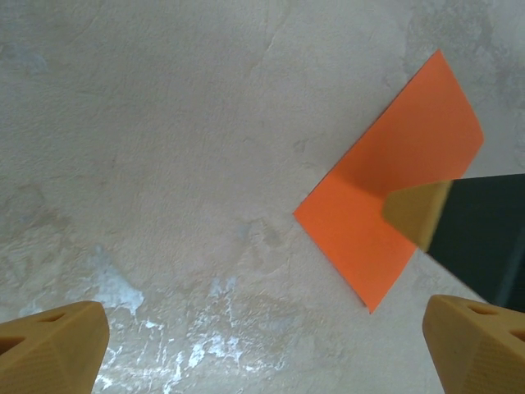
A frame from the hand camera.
**What's the distance from the claw tips to the smooth orange paper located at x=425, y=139 in m? Format: JSON**
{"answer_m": 0.222}

